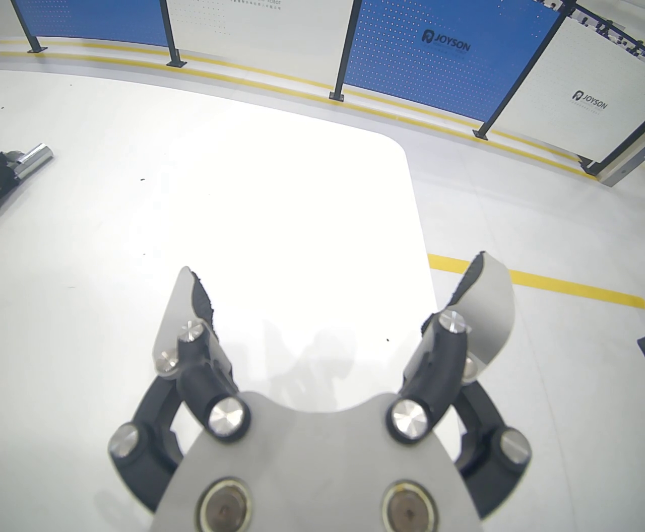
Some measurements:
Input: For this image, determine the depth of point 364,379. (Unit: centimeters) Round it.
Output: That's 20cm.
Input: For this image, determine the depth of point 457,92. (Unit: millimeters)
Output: Estimated at 2053mm.
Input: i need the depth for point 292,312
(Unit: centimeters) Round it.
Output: Looks like 22cm.
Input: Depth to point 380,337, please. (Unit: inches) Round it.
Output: Approximately 9in.
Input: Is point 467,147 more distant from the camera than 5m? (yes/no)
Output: No.
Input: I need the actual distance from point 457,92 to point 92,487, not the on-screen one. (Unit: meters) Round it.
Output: approx 2.85m
